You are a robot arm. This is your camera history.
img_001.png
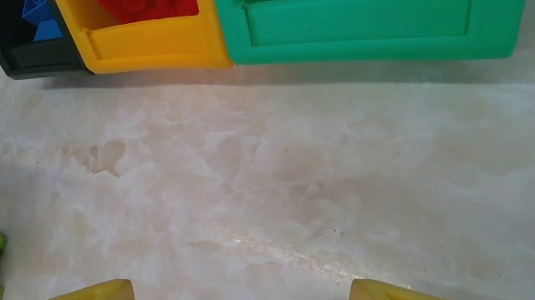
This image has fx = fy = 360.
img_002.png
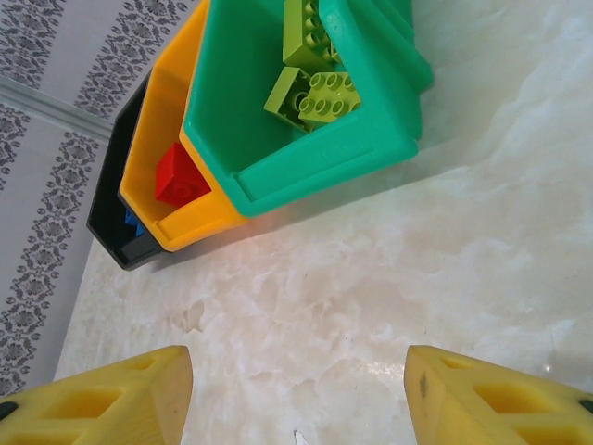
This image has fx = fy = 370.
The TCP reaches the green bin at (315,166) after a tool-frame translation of 0.009 meters right, 0.019 meters up and 0.109 meters forward.
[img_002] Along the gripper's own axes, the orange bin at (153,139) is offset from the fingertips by 0.128 meters left, 0.001 meters up and 0.258 meters forward.
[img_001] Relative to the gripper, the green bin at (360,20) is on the right.
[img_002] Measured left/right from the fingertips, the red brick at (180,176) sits 0.089 meters left.
